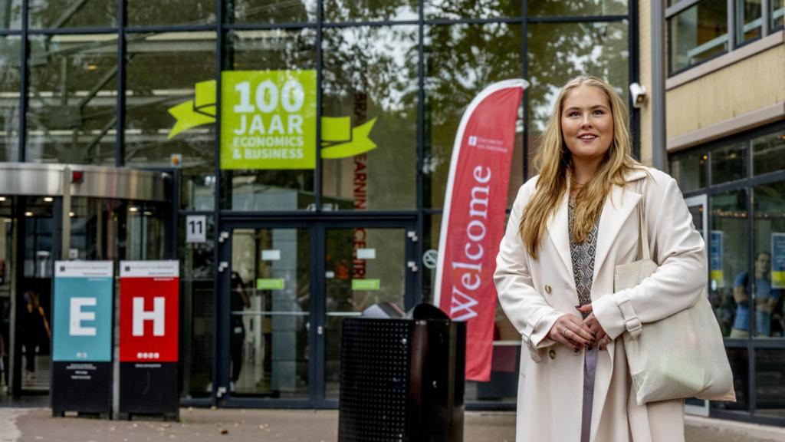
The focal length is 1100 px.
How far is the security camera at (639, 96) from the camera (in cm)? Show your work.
Endpoints: (635, 82), (640, 107)
Real size ≈ 33.6 cm
Size in pixels = √((640 - 635)² + (107 - 82)²) = 25 px
Distance = focal length × real size / size in pixels = 1100 × 33.6 / 25 = 1478.4 cm
